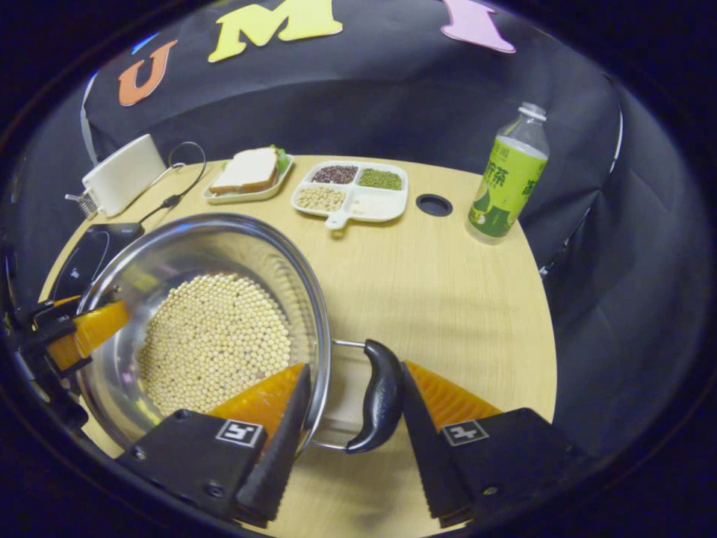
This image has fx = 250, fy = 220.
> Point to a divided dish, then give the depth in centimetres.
column 352, row 194, 33.3 cm
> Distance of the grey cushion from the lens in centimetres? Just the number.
Grey cushion not visible.
